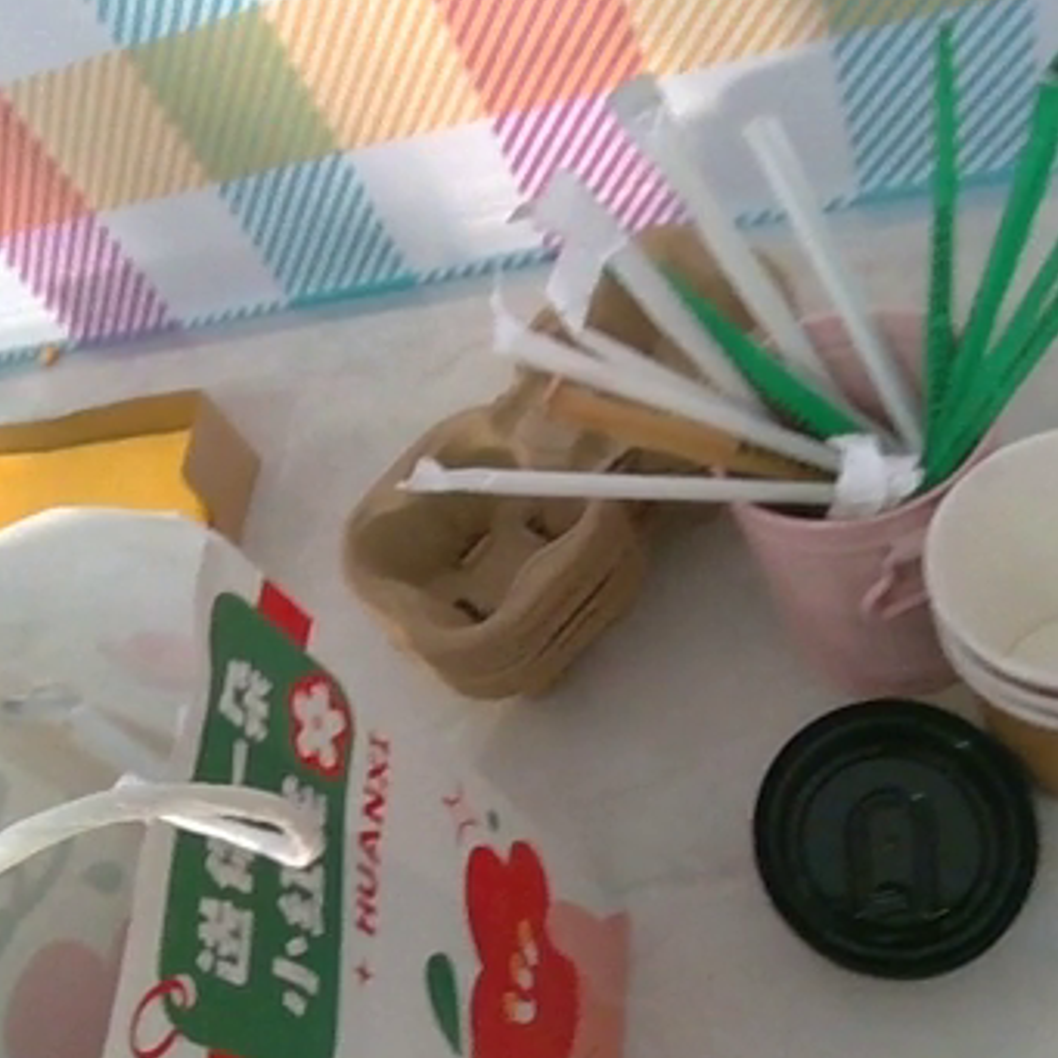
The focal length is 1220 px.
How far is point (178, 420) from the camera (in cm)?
65.8
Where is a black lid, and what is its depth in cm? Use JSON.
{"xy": [898, 829], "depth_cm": 41.2}
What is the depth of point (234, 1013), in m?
0.226
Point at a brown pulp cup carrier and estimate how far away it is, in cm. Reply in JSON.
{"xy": [497, 622], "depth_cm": 45.3}
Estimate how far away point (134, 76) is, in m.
0.646
